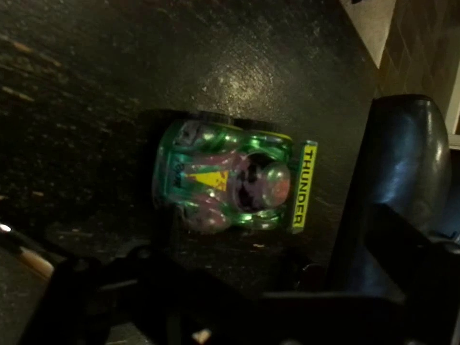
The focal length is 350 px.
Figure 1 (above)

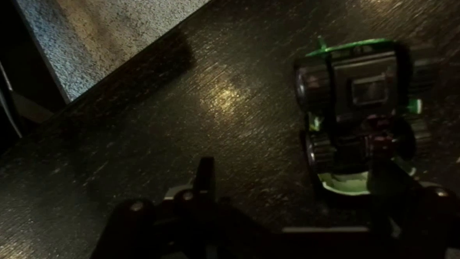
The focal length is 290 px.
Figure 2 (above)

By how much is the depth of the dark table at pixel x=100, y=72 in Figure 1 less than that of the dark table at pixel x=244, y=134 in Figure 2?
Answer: 5.1 centimeters
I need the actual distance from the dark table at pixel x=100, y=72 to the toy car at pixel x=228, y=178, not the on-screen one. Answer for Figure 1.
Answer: Approx. 7.2 centimeters
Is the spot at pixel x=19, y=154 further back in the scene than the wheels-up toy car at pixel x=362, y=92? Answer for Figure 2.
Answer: Yes
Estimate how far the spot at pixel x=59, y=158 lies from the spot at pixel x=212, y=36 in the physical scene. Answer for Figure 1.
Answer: Approx. 10.2 centimeters
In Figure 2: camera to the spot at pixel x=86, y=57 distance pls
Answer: Approx. 72.6 centimeters
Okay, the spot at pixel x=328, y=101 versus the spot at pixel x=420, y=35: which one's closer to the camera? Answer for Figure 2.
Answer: The spot at pixel x=328, y=101
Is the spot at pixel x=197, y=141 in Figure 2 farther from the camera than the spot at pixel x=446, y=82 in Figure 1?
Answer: No
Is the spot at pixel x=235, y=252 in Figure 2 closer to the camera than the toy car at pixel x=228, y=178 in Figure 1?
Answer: Yes
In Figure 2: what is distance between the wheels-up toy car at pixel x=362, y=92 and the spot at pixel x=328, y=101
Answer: Approx. 1.6 centimeters
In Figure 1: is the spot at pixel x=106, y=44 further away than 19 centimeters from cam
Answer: No
